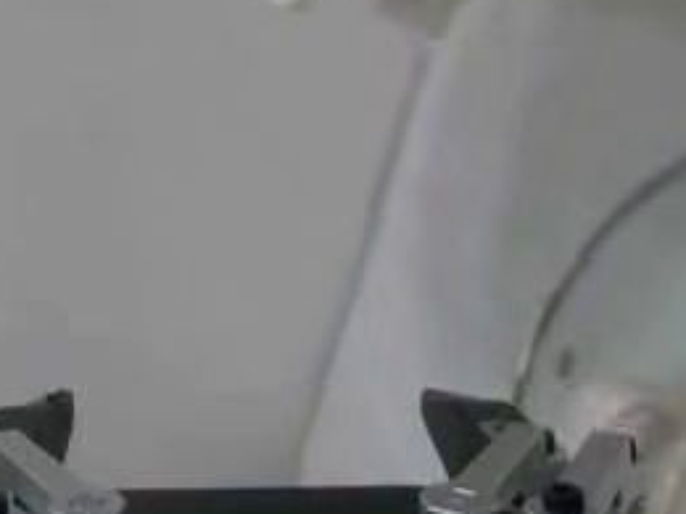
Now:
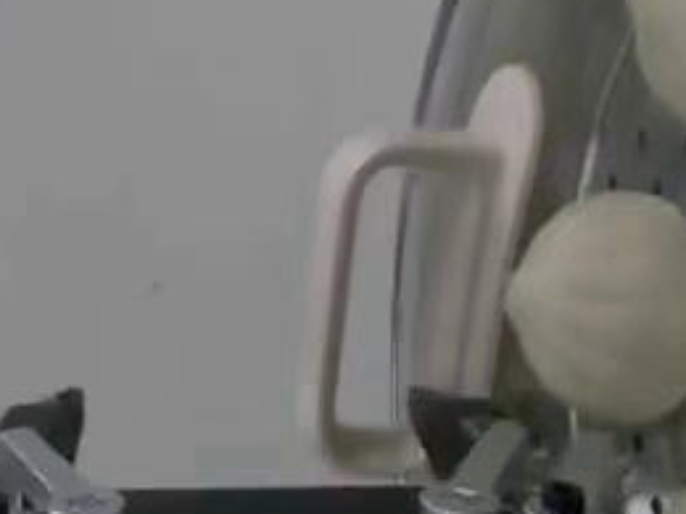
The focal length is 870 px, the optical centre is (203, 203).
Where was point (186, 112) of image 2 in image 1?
out of view
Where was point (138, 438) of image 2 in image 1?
out of view
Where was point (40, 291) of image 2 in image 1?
out of view
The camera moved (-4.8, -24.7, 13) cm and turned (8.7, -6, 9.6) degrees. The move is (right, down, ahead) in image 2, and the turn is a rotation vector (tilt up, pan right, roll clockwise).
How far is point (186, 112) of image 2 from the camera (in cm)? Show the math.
Same point in image 1: out of view, so can't triangulate
Depth by eye ≈ 51.3 cm
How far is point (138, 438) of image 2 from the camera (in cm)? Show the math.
Same point in image 1: out of view, so can't triangulate
Depth by eye ≈ 53.4 cm
